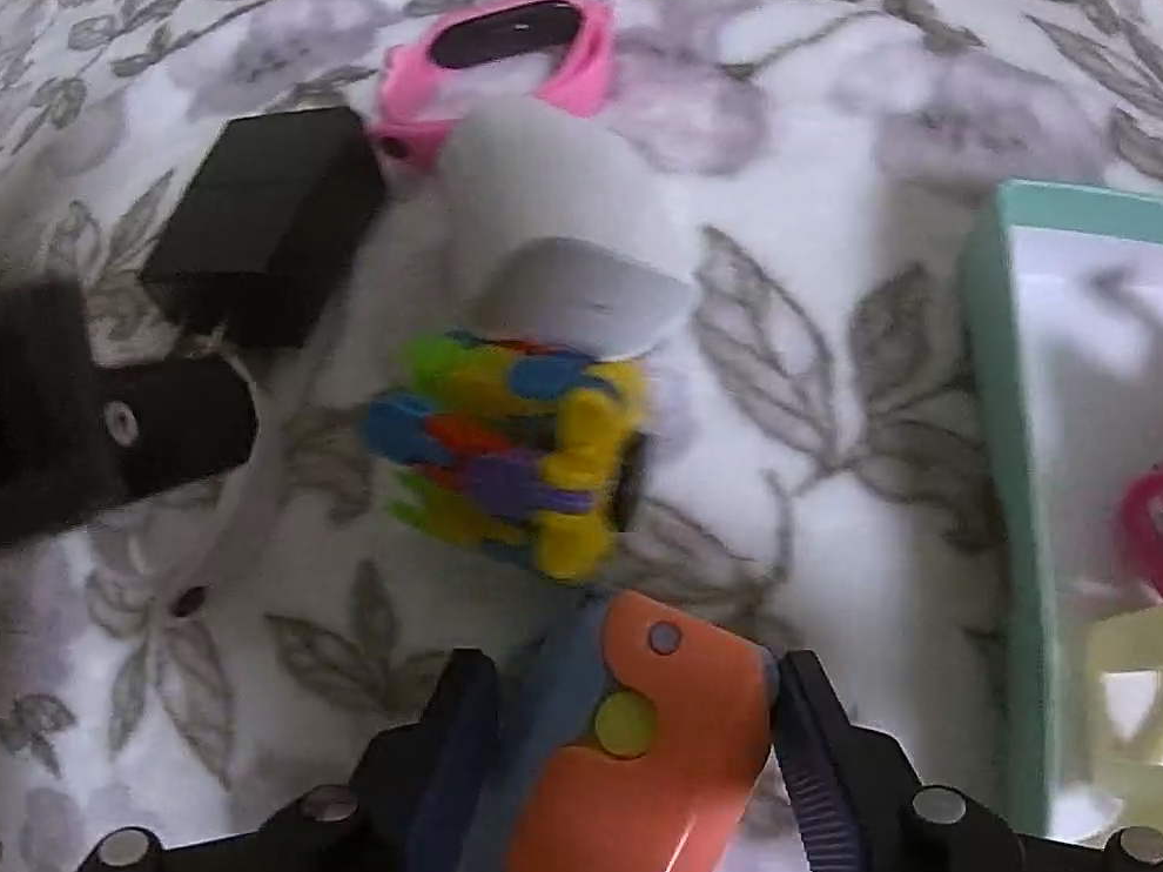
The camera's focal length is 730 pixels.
**What would you say the width of the multicoloured plastic toy seen at column 518, row 447 is? Round it.**
Roughly 0.05 m

